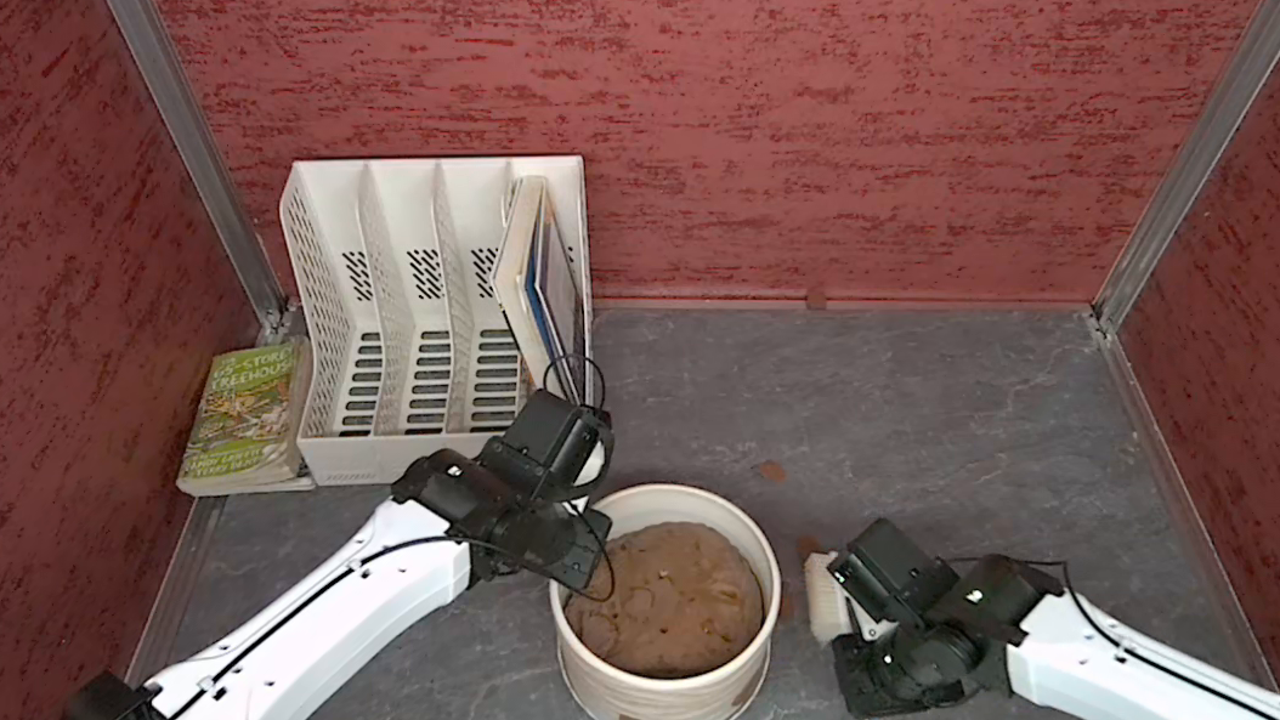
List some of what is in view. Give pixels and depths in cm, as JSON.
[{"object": "white ceramic pot with mud", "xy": [666, 639], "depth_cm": 80.8}, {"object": "book in organizer", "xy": [539, 285], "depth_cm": 91.0}, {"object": "green paperback book", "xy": [247, 436], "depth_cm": 104.4}, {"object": "white plastic file organizer", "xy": [403, 347], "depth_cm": 117.6}]
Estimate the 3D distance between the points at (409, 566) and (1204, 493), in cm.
98.8
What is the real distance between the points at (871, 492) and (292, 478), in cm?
68.1
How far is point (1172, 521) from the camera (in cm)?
103.8
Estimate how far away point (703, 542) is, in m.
0.86
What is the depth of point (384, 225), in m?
1.07
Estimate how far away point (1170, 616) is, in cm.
95.0
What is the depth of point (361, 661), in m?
0.51
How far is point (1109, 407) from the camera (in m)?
1.14
